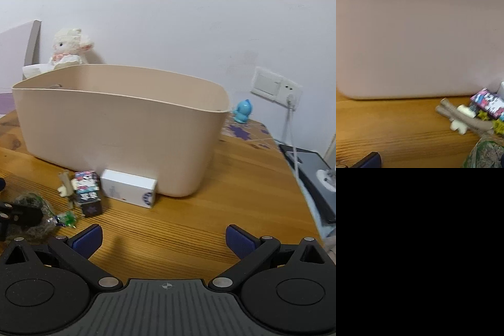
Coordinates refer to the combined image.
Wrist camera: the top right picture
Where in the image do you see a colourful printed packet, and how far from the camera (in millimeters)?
(498,107), 175 millimeters

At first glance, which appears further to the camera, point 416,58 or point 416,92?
point 416,92

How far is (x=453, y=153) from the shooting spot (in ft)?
0.538

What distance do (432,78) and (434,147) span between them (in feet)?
0.199

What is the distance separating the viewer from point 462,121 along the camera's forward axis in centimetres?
18.5

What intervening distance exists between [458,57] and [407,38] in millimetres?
47

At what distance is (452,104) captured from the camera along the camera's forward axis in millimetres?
205

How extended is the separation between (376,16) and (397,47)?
0.101 feet

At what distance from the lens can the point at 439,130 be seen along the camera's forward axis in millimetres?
182

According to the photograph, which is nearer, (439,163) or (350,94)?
(439,163)

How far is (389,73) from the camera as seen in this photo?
0.172m

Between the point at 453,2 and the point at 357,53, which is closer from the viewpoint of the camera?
the point at 453,2

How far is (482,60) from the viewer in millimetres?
170

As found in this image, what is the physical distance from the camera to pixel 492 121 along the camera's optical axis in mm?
173

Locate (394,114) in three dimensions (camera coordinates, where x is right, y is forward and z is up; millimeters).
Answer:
(-24, 193, -29)

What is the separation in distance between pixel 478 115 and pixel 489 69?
45 mm

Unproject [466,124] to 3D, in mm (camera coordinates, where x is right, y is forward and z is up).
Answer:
(42, 183, -37)

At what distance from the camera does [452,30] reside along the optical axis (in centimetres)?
14.5
